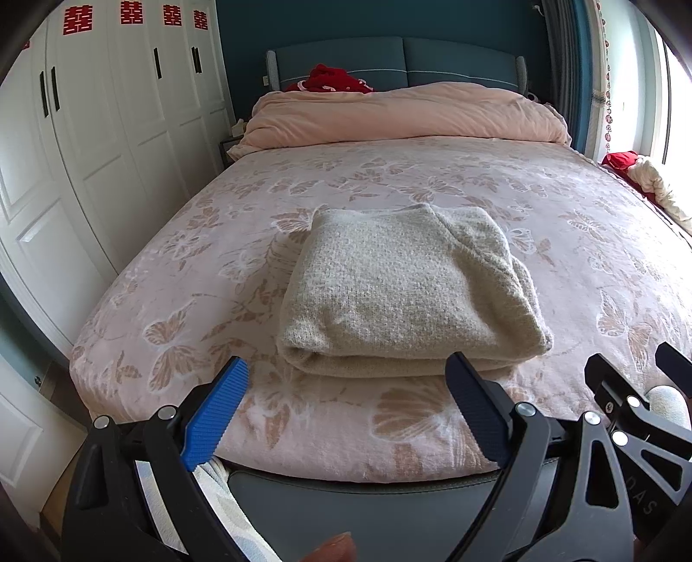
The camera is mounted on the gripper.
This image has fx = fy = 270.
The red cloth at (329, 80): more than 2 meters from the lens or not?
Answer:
No
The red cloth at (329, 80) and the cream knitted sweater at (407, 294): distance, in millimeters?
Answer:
~1386 millimeters
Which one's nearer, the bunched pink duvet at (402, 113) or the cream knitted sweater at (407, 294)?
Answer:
The cream knitted sweater
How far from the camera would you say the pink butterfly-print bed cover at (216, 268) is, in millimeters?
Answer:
~369 millimeters
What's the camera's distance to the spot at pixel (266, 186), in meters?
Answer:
~0.615 meters
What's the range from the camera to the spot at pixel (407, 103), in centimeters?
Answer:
~89.1 centimeters
